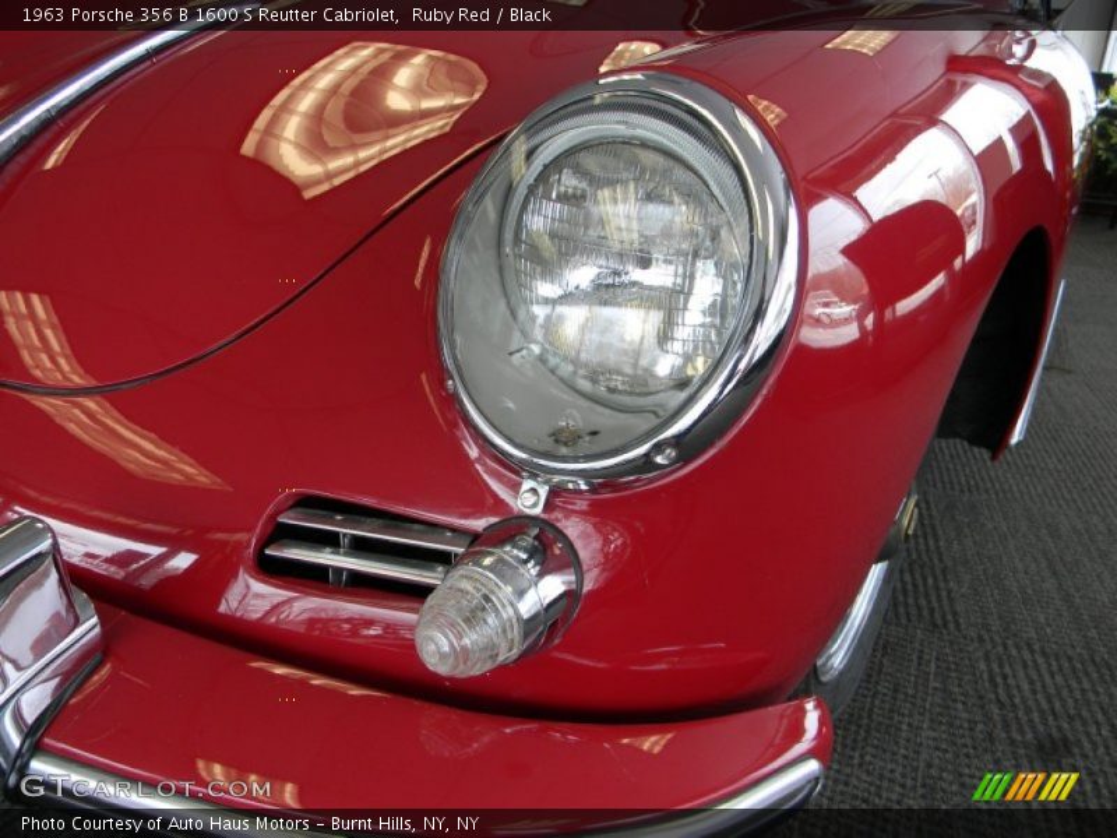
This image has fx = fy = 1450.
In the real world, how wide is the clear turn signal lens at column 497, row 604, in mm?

Somewhere near 55 millimetres.

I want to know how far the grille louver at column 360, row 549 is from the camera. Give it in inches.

Looks like 30.2 inches.

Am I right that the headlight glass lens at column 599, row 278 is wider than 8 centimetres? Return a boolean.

true

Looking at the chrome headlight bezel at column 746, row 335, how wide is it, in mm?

Probably around 193 millimetres.

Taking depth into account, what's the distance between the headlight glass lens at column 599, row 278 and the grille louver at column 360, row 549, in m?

Roughly 0.193 metres in a straight line.

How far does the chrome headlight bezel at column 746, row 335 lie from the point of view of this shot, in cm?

The camera is 68.2 centimetres from the chrome headlight bezel at column 746, row 335.

